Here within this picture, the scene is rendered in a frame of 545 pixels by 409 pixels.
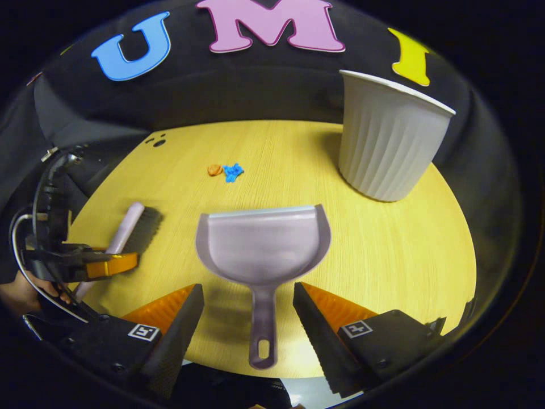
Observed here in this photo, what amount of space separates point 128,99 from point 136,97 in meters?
0.05

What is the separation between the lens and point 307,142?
18.61 inches

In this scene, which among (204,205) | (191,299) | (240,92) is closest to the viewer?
(191,299)

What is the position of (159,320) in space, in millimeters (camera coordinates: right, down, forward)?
(-64, 80, 72)

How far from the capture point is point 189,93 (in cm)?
46.4

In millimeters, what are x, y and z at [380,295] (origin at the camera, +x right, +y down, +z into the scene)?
(161, 143, 196)

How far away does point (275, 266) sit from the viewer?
0.786ft

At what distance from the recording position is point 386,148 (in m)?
0.23

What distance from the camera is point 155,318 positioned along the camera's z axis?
0.238 feet

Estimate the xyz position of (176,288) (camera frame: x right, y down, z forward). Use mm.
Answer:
(-139, 144, 218)

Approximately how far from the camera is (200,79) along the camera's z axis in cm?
41.6

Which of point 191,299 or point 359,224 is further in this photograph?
point 359,224

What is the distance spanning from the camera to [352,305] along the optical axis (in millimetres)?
100

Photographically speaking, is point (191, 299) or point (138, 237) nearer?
point (191, 299)

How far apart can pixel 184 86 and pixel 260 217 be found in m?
0.56

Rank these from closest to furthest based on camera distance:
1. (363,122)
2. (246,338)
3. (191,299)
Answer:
(191,299), (246,338), (363,122)

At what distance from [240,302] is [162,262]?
0.497 feet

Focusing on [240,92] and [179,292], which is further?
[240,92]

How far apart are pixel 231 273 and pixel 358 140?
0.31 meters

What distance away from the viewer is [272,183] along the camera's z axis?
36.5 centimetres

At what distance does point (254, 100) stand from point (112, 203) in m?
0.57

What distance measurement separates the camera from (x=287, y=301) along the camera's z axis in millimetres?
207

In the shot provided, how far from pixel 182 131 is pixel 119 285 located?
2.130 ft
